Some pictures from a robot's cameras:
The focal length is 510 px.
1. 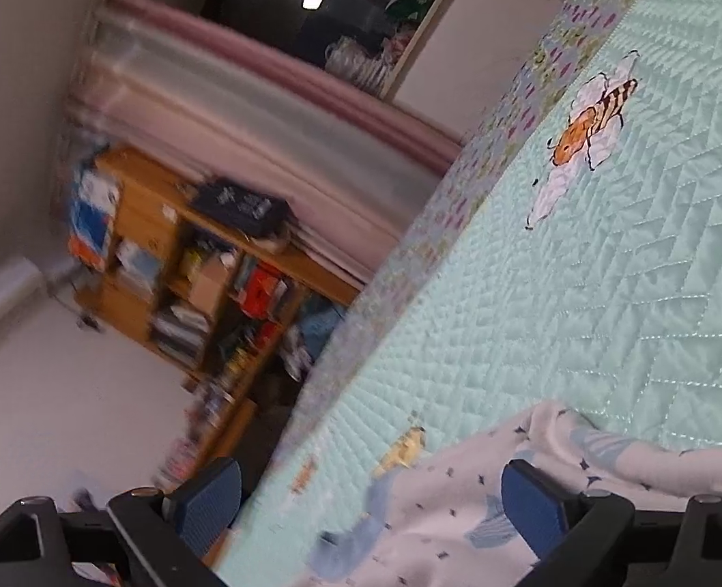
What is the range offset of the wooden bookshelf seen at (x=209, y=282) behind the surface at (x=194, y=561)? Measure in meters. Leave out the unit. 2.35
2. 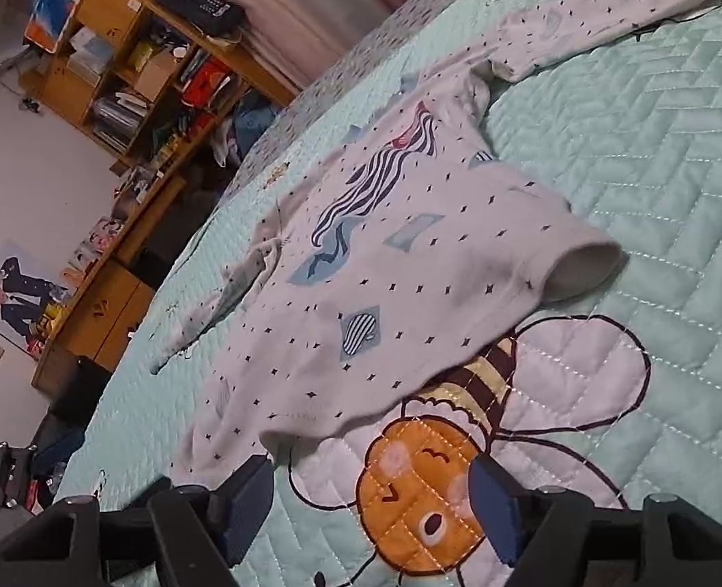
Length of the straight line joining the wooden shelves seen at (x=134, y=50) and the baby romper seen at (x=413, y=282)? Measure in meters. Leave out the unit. 2.72
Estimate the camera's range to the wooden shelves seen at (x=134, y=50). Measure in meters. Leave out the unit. 2.29
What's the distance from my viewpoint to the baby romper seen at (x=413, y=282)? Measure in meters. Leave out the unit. 0.23
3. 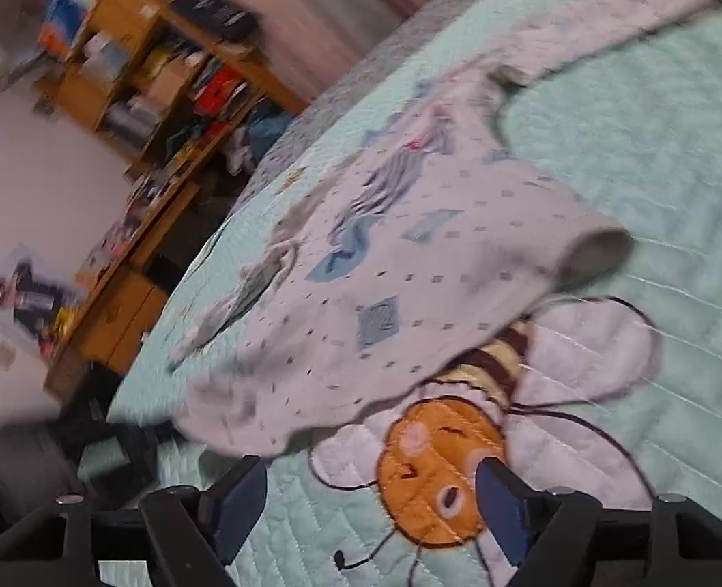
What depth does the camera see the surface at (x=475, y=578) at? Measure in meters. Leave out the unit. 0.13
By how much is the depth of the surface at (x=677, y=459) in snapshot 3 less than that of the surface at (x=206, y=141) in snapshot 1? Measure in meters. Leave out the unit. 2.25
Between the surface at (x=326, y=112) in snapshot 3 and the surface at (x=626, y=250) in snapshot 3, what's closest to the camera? surface at (x=626, y=250) in snapshot 3
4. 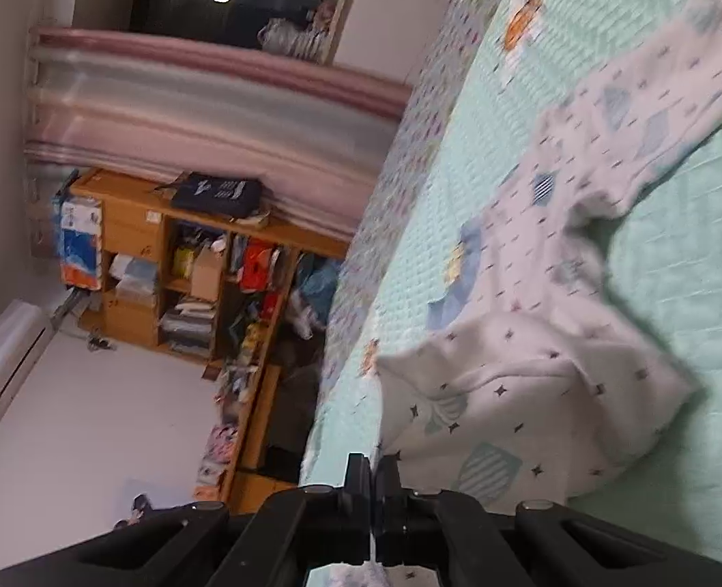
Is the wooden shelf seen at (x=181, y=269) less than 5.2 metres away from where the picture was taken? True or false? true
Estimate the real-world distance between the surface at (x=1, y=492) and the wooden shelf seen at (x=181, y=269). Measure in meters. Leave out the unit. 1.49
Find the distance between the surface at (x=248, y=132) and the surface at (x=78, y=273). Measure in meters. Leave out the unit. 1.23
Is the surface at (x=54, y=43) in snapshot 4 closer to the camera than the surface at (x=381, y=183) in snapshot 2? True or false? false
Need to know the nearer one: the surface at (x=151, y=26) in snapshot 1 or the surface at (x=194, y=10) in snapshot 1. surface at (x=151, y=26) in snapshot 1
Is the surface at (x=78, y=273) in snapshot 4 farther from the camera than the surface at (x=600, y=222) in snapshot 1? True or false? true
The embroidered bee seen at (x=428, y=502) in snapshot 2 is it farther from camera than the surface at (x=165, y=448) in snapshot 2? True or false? false
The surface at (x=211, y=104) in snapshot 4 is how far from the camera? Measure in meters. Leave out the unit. 2.32
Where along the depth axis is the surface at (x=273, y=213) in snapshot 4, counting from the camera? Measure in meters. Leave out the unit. 2.54
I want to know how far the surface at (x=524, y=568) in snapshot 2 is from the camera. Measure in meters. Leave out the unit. 0.06
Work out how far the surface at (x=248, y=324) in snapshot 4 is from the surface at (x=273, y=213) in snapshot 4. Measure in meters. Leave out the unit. 0.60
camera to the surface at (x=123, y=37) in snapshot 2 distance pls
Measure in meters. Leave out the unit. 2.12
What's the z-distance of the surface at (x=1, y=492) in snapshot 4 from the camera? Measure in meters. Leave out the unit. 1.80
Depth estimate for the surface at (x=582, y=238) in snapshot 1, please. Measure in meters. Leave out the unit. 0.26
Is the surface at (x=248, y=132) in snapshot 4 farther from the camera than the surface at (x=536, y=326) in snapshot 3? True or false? true
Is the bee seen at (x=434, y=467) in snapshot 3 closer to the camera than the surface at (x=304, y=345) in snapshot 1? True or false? true
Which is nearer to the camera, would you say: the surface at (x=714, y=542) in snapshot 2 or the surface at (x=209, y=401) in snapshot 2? surface at (x=714, y=542) in snapshot 2
